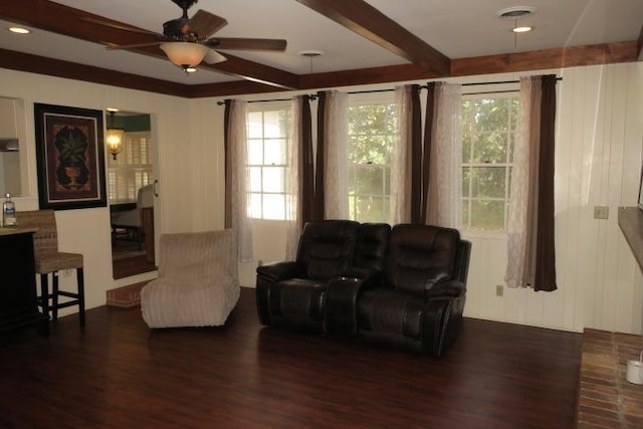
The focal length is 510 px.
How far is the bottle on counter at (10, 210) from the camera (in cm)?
439.5
